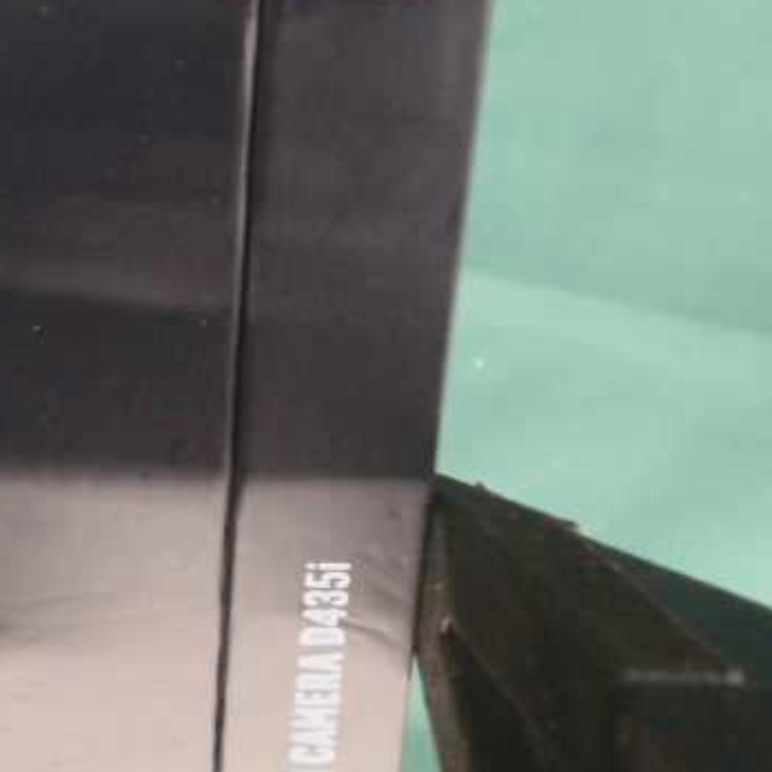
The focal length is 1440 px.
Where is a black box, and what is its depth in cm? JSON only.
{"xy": [373, 21], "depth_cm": 12.0}
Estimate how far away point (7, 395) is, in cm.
13.5
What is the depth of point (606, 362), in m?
0.47
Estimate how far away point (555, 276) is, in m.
0.46
